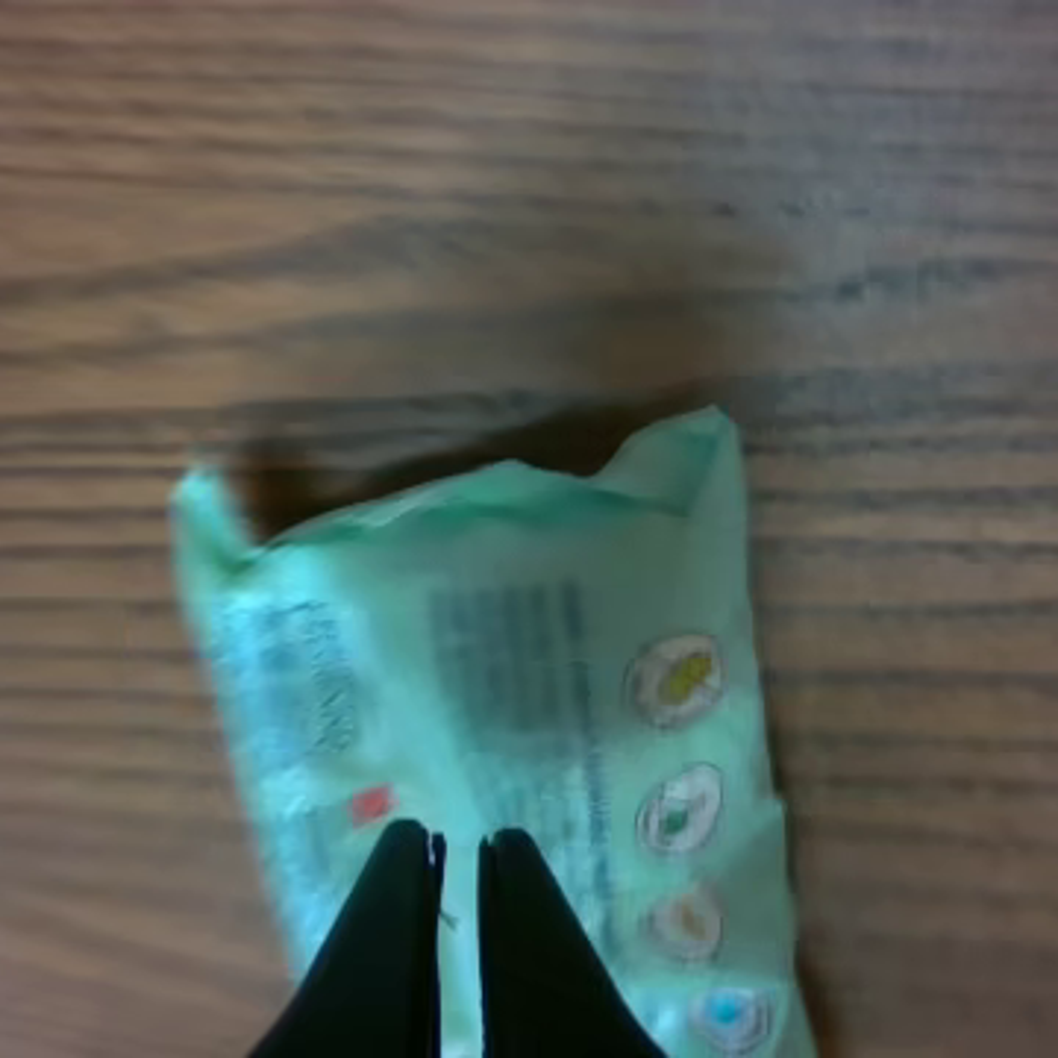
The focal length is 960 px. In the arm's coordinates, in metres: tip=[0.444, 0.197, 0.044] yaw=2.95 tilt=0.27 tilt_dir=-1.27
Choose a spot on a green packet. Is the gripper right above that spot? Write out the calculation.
Green packet: at (477, 642)
Spot straight below the gripper: (519, 733)
Error right in the picture ≈ -0.007 m
Error up in the picture ≈ 0.013 m
Picture right, in the arm's axes = (cos(yaw), sin(yaw)) = (cos(2.95), sin(2.95)) = (-0.982, 0.190)
Picture up, in the arm's axes = (-sin(yaw), cos(yaw)) = (-0.190, -0.982)
Move = error right · picture right + error up · picture up = -0.007 · (-0.982, 0.190) + 0.013 · (-0.190, -0.982) = (0.004, -0.014) m
Target = tip + move = (0.444, 0.197) + (0.004, -0.014) = (0.448, 0.183) m
Length of the move = √(0.004² + (-0.014)²) = 0.015 m
Lined up (within 0.02 m)? 0.015 < 0.02, so yes
